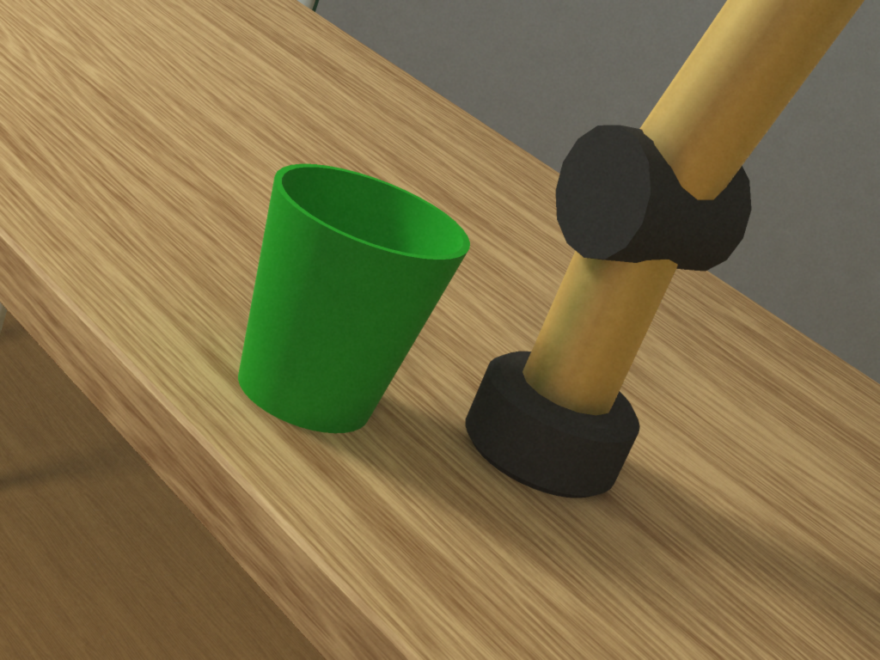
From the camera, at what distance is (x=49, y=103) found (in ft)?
2.69

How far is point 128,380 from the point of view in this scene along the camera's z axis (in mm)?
585

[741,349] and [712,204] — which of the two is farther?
[741,349]

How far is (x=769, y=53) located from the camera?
1.760ft

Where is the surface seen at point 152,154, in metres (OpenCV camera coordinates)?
(-0.159, -0.097, 0.808)

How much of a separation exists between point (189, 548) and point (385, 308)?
5.098 ft

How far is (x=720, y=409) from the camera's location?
775 mm

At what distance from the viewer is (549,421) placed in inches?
23.64

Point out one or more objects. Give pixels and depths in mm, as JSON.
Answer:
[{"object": "cup", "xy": [341, 293], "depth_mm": 556}]

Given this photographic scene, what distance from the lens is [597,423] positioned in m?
0.61

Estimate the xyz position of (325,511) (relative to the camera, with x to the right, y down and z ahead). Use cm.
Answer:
(-4.2, 6.7, 53.8)

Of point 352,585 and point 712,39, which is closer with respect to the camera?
point 352,585

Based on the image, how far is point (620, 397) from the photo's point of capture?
64.4cm

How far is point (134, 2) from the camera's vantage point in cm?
108.1

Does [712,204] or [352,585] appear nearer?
[352,585]

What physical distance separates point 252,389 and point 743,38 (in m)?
0.23

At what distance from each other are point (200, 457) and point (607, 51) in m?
3.27

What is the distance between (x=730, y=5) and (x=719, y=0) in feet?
10.27
